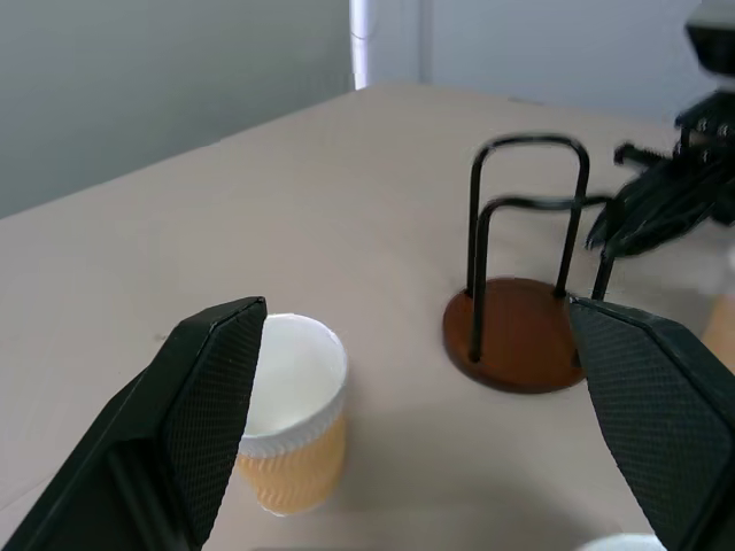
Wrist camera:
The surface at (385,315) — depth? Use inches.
14.2 inches
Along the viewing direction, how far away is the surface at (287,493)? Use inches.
8.7 inches
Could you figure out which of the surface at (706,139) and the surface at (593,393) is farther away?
the surface at (706,139)
